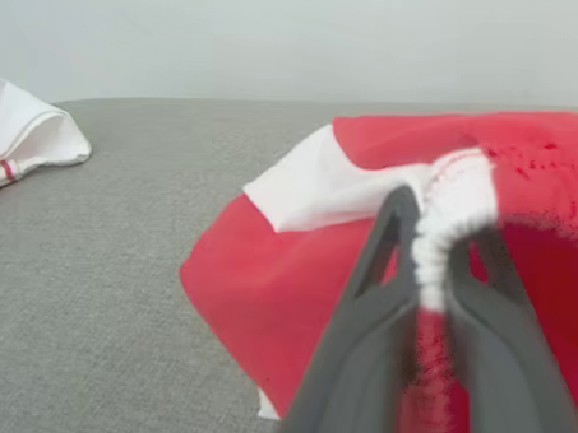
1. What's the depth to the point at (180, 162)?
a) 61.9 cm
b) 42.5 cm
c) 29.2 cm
b
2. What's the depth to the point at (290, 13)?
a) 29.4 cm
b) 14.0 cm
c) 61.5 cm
c
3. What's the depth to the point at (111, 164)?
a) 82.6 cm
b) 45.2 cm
b
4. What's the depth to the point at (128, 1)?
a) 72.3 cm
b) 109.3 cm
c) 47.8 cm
a
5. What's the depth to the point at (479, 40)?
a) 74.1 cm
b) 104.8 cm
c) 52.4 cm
c
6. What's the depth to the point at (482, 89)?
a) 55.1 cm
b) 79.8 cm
a
